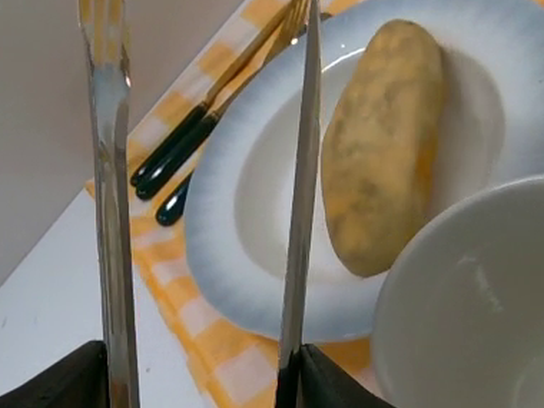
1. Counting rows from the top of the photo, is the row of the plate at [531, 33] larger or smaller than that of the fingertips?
smaller
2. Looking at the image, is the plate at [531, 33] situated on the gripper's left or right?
right
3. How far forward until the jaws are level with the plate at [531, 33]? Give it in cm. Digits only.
16.2
